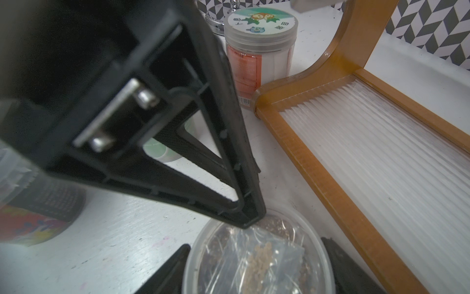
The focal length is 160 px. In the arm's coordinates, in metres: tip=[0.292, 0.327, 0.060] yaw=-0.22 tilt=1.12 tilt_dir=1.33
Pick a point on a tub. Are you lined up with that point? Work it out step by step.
Tub: pixel (259, 264)
Spot straight below the gripper: (252, 247)
Error right in the image ≈ 0.004 m
Error up in the image ≈ -0.007 m
Image right, in the arm's axes = (cos(yaw), sin(yaw)) = (cos(-0.22), sin(-0.22)) = (0.976, -0.218)
Image up, in the arm's axes = (-sin(yaw), cos(yaw)) = (0.218, 0.976)
Move = error right * image right + error up * image up = 0.004 * (0.976, -0.218) + (-0.007) * (0.218, 0.976) = (0.002, -0.008) m
New position = tip + move = (0.292, 0.327) + (0.002, -0.008) = (0.294, 0.319) m
Length of the move = sqrt(0.002^2 + (-0.008)^2) = 0.008 m
Lined up (within 0.02 m)? 0.008 < 0.02, so yes
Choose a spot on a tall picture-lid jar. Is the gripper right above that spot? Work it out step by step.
Tall picture-lid jar: pixel (262, 45)
Spot straight below the gripper: (252, 247)
Error right in the image ≈ 0.013 m
Error up in the image ≈ 0.171 m
Image right, in the arm's axes = (cos(yaw), sin(yaw)) = (cos(-0.22), sin(-0.22)) = (0.976, -0.218)
Image up, in the arm's axes = (-sin(yaw), cos(yaw)) = (0.218, 0.976)
Move = error right * image right + error up * image up = 0.013 * (0.976, -0.218) + 0.171 * (0.218, 0.976) = (0.050, 0.164) m
New position = tip + move = (0.292, 0.327) + (0.050, 0.164) = (0.342, 0.491) m
Length of the move = sqrt(0.050^2 + 0.164^2) = 0.171 m
Lined up (within 0.02 m)? 0.171 >= 0.02, so no
